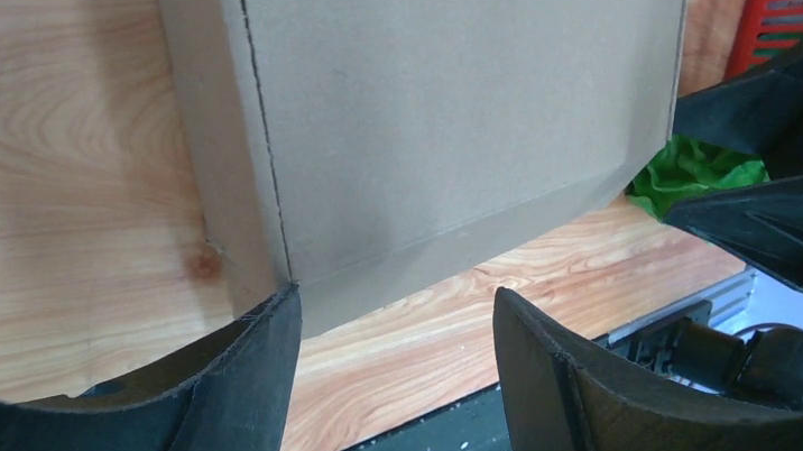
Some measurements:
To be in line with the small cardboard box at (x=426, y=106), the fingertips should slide ten millimetres right.
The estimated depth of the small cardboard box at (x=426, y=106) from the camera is one hundred sixty-four millimetres.
